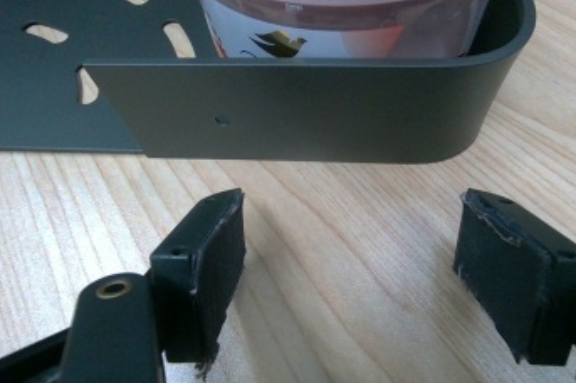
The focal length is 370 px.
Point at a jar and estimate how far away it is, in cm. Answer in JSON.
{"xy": [338, 24], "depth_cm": 8.5}
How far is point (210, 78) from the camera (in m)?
0.096
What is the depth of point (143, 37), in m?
0.162
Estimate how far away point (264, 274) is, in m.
0.107
